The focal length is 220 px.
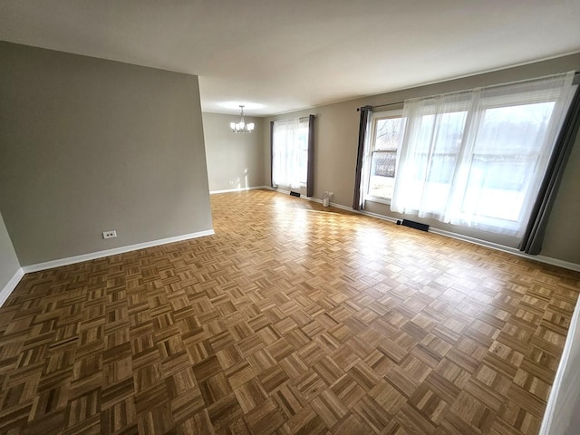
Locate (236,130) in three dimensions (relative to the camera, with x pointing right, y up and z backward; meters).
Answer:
(-1.36, 2.24, -5.71)

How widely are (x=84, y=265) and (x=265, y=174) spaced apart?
5996 mm

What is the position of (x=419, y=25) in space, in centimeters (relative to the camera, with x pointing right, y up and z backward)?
(112, 166, -193)

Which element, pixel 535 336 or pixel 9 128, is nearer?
pixel 535 336

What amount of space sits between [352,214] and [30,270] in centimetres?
512

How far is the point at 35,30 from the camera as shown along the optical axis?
1.99 m

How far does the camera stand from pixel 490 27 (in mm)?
1950

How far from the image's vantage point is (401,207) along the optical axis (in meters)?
4.28

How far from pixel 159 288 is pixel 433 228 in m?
4.27

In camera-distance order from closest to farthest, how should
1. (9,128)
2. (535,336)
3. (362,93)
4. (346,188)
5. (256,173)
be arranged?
(535,336) → (9,128) → (362,93) → (346,188) → (256,173)

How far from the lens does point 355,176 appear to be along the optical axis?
4.98m

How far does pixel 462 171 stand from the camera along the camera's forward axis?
3393 millimetres

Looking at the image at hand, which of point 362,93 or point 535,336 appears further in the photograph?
point 362,93

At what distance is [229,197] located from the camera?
6703 mm

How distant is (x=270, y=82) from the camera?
356 cm

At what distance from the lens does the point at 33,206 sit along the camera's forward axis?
2.50m

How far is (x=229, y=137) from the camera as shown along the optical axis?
281 inches

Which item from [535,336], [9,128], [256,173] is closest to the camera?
[535,336]

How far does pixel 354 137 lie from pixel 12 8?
4.80 meters

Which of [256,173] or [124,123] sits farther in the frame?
[256,173]

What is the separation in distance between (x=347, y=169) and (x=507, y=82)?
281 centimetres

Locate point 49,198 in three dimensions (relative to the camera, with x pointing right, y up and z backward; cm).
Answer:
(-277, 21, -257)

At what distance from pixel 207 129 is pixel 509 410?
24.8ft
